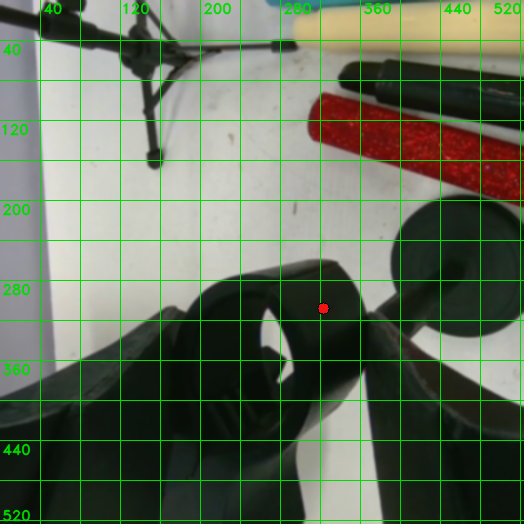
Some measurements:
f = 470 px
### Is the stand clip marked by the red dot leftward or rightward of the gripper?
right

